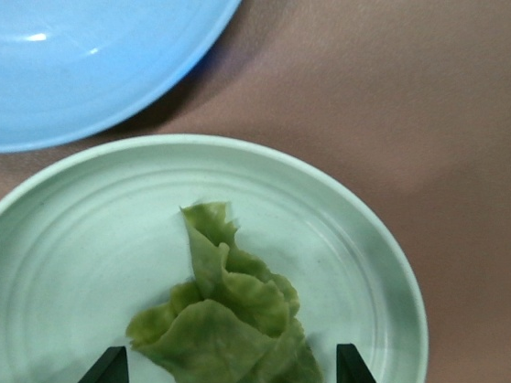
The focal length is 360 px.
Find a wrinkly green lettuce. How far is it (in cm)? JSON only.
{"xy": [233, 338], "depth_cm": 12.8}
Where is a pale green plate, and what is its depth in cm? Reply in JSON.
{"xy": [71, 256], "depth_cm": 14.7}
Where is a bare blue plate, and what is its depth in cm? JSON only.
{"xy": [71, 65], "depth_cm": 12.7}
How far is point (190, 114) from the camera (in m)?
0.143
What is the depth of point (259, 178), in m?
0.136
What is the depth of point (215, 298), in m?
0.138
